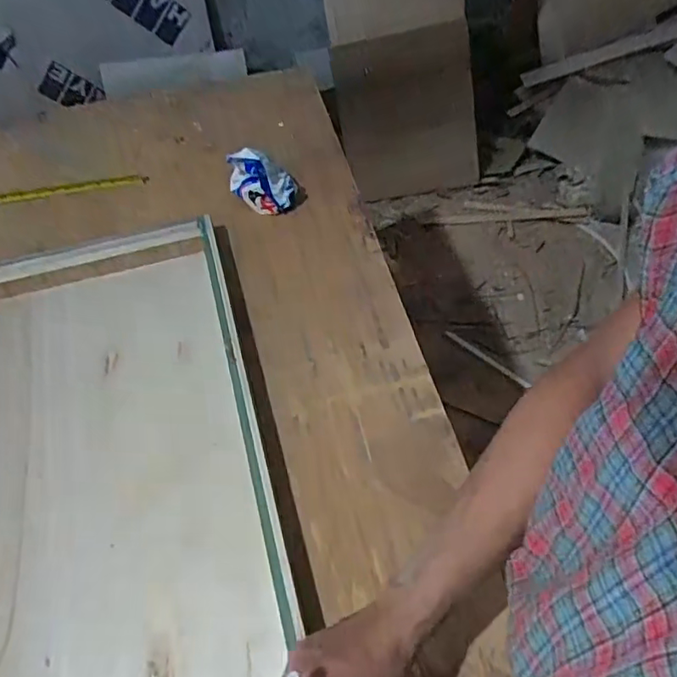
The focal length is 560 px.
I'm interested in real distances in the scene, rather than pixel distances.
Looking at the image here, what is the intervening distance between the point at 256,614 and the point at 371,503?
0.16 meters

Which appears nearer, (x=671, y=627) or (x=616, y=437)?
(x=671, y=627)

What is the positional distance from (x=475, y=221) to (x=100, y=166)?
1.30m

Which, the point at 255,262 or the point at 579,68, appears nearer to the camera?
the point at 255,262

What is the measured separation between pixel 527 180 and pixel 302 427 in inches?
66.32

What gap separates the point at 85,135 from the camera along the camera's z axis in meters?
1.01

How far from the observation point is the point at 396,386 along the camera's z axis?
704 millimetres

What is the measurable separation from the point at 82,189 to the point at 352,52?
1.56 m

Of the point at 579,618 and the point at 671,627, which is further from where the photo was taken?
the point at 579,618

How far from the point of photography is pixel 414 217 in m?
2.02

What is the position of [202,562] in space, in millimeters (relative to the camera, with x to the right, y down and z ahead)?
(-142, 233, 583)

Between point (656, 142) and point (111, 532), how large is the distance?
6.838 ft

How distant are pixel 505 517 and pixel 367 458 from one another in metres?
0.25

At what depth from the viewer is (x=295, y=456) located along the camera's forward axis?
2.143 feet

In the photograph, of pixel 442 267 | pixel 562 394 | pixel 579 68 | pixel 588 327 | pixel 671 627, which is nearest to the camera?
pixel 671 627

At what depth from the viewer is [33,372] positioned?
2.393ft

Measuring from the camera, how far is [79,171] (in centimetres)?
105.5

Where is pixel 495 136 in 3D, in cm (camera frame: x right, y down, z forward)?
(57.5, -74.3, 205.5)

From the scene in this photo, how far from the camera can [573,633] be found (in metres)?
0.29

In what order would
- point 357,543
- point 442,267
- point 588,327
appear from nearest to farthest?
1. point 357,543
2. point 588,327
3. point 442,267

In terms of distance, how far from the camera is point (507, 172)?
2.07 metres

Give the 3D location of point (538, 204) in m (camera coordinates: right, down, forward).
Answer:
(0.699, -0.467, 1.957)

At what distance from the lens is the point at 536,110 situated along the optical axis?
6.769ft
